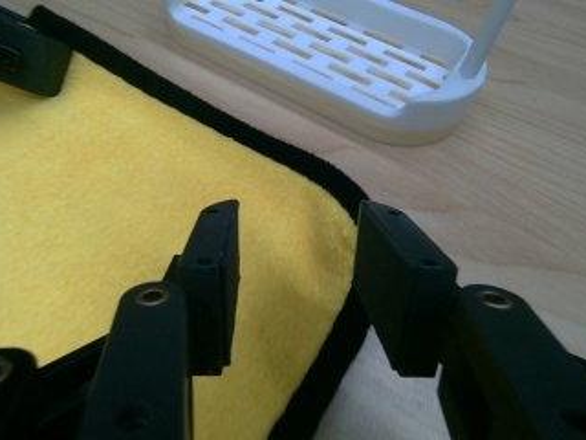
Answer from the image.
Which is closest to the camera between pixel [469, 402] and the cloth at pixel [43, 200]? It's pixel [469, 402].
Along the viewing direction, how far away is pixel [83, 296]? Its depth is about 11.6 centimeters.
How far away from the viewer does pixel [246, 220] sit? Approximately 13.8 centimeters.
